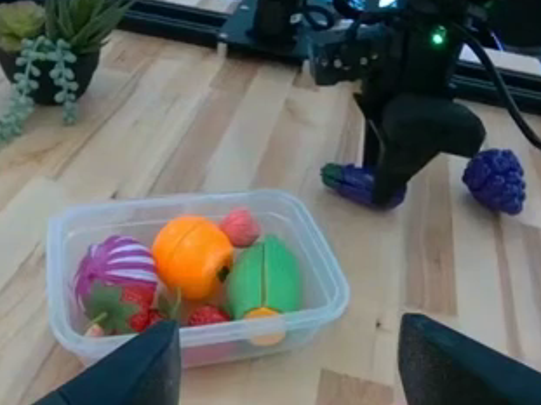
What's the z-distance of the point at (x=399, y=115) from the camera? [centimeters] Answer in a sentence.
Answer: The z-distance from the camera to the point at (x=399, y=115) is 38.3 cm.
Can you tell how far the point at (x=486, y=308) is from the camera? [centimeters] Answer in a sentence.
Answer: The point at (x=486, y=308) has a depth from the camera of 42.1 cm.
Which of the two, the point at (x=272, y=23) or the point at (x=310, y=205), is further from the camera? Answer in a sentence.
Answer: Of the point at (x=272, y=23) and the point at (x=310, y=205), the one with the larger depth is the point at (x=272, y=23).
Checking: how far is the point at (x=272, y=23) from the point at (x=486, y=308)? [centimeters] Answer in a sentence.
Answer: distance from the point at (x=272, y=23) to the point at (x=486, y=308) is roughly 43.2 cm
